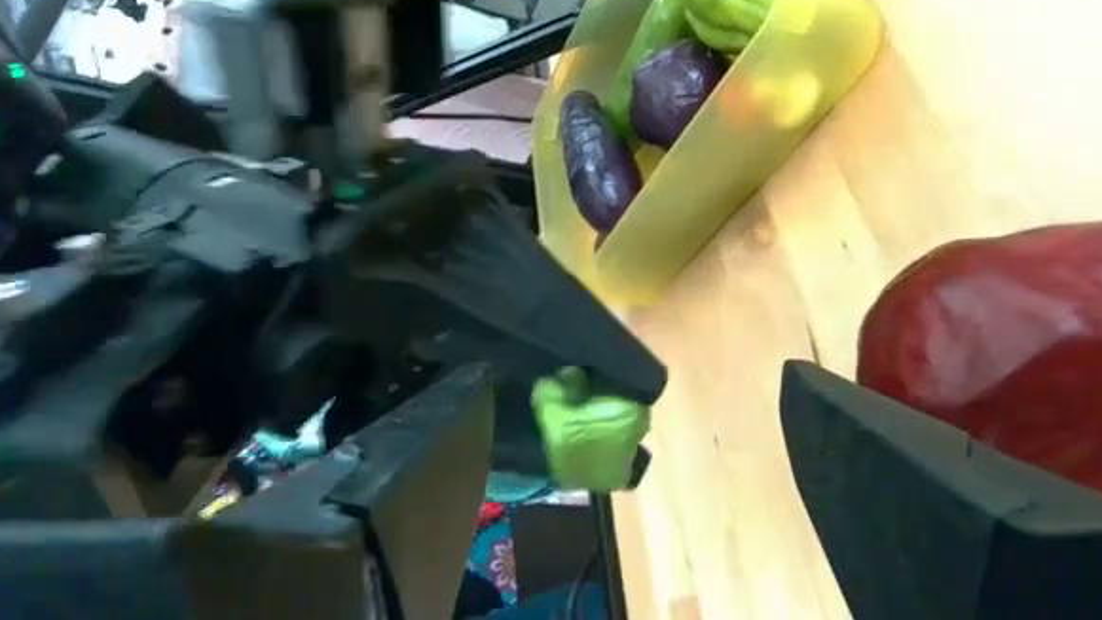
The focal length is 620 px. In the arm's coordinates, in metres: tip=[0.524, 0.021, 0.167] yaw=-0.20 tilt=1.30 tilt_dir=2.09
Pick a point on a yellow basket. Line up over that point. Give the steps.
Yellow basket: pixel (805, 61)
Spot straight below the gripper: (999, 433)
Error right in the image ≈ -0.050 m
Error up in the image ≈ 0.171 m
Image right, in the arm's axes = (cos(yaw), sin(yaw)) = (cos(-0.20), sin(-0.20)) = (0.980, -0.199)
Image up, in the arm's axes = (-sin(yaw), cos(yaw)) = (0.199, 0.980)
Move = error right * image right + error up * image up = -0.050 * (0.980, -0.199) + 0.171 * (0.199, 0.980) = (-0.015, 0.178) m
New position = tip + move = (0.524, 0.021) + (-0.015, 0.178) = (0.509, 0.199) m
Distance to move = sqrt((-0.015)^2 + 0.178^2) = 0.179 m
Lined up before moving (within 0.02 m)? 0.179 >= 0.02, so no
